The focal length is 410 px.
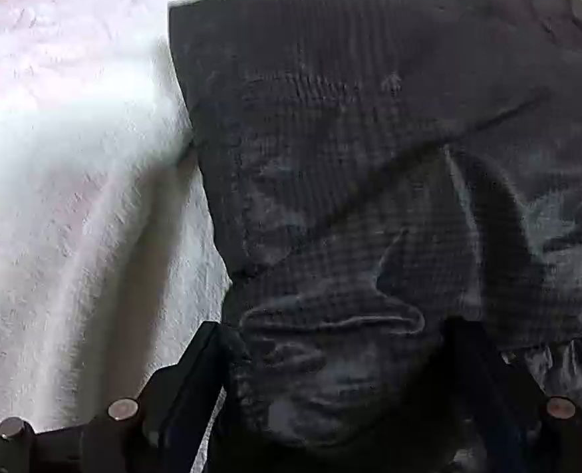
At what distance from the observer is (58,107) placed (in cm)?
17.1

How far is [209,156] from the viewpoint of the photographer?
0.125 m

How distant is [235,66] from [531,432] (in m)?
0.138

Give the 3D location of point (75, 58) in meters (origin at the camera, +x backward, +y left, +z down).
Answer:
(-0.188, 0.122, -0.096)

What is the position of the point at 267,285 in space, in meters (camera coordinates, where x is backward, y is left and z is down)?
(-0.102, 0.006, 0.012)

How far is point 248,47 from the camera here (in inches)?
5.45

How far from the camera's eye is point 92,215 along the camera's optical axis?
5.44 inches

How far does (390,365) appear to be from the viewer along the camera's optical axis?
9.6 cm

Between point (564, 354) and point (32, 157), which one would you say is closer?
point (564, 354)

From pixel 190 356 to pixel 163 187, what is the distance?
7.7 centimetres

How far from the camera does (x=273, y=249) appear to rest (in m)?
0.110

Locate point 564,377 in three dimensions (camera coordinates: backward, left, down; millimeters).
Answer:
(-109, -90, 49)

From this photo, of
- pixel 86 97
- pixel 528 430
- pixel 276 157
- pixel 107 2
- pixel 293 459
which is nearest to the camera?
pixel 528 430

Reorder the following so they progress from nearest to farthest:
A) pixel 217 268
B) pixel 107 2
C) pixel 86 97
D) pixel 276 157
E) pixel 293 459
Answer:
pixel 293 459
pixel 276 157
pixel 217 268
pixel 86 97
pixel 107 2

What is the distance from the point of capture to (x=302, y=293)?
0.100 metres

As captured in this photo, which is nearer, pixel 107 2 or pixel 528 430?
pixel 528 430

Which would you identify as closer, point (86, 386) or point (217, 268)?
point (86, 386)

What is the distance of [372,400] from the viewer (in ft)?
0.314

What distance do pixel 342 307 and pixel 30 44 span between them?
0.243 m

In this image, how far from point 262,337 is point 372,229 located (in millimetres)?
40

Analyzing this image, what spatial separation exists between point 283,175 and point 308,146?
0.012 meters

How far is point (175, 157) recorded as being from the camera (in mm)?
155

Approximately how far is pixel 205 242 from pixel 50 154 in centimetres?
8.7
